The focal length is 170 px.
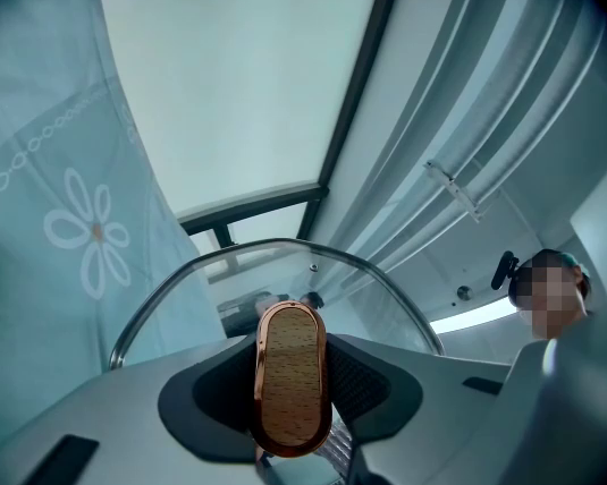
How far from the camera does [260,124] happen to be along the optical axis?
77.4 cm

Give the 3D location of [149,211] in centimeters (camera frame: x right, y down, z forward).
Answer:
(-35.2, -7.6, 30.5)

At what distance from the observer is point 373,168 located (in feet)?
3.243

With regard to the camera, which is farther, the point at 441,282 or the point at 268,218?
the point at 441,282

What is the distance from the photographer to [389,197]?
119.0 centimetres

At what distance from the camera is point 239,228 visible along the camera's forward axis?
1.326 m

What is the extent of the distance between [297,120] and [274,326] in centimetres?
107.3

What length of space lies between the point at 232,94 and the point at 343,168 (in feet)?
2.809

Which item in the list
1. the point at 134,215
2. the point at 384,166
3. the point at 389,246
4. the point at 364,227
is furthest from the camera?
the point at 364,227

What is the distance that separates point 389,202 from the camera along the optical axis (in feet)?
3.956

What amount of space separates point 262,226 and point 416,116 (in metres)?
1.352

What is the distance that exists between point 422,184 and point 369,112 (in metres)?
0.530

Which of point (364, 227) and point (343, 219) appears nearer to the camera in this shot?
point (343, 219)

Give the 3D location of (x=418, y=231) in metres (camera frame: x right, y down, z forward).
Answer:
(0.806, -0.080, 1.100)

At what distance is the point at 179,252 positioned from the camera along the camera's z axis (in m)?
0.469

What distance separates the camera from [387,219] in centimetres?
126.1

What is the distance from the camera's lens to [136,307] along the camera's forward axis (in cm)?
16.1
